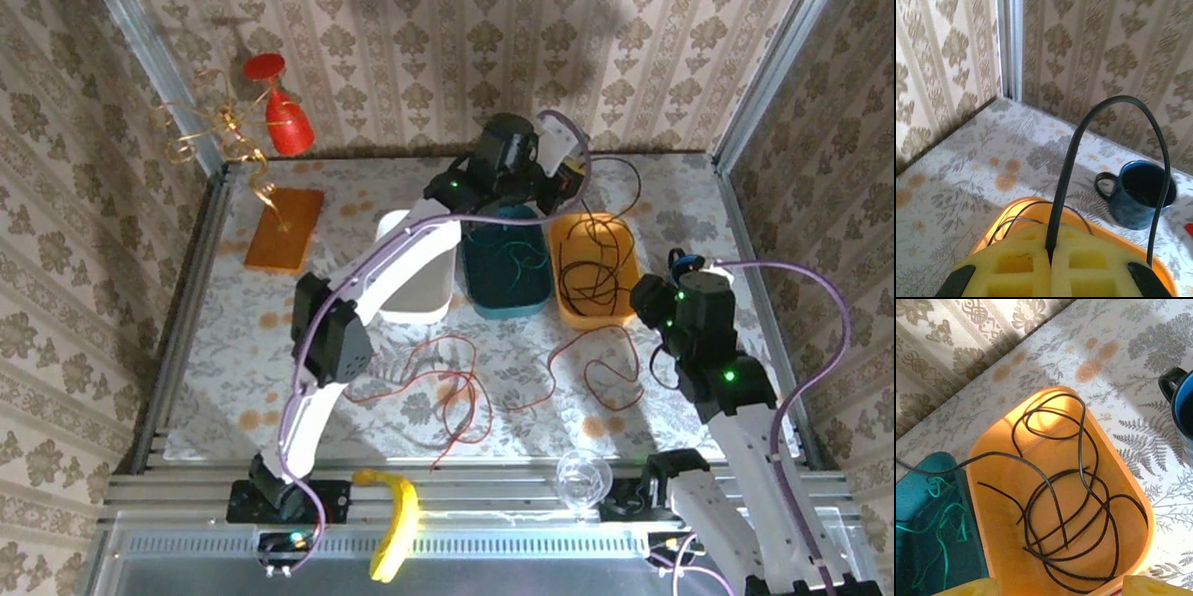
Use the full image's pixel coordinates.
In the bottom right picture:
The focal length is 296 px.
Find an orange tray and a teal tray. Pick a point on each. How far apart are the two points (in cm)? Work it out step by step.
Orange tray: at (1003, 563), depth ≈ 30.2 cm
Teal tray: at (897, 556), depth ≈ 41.1 cm
Difference across the image ≈ 17.0 cm
Depth difference = 41.1 - 30.2 = 10.9 cm
Total distance = √(difference across the image² + depth difference²) = √(17.0² + 10.9²) = 20.2 cm
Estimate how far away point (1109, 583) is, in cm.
23.0
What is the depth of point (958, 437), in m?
0.51
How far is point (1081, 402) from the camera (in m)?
0.31
